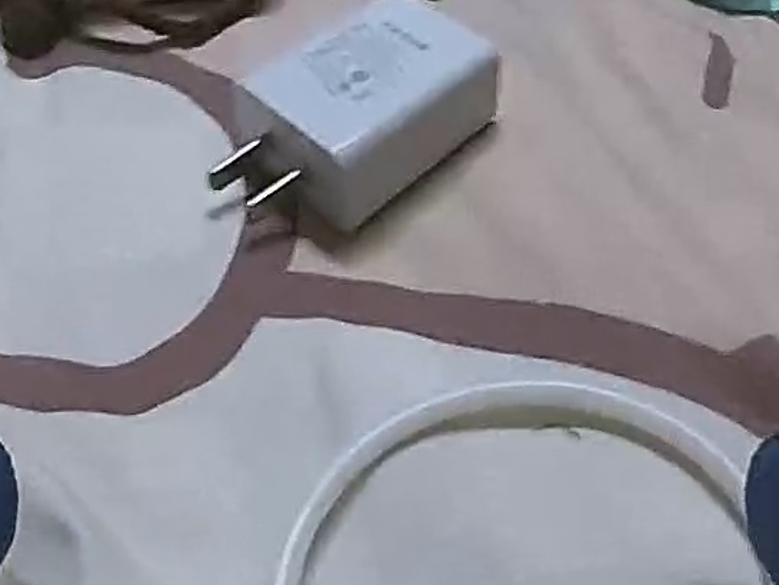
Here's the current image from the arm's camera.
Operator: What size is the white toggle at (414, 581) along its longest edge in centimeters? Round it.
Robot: can't see any white toggle
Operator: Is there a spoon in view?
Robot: no
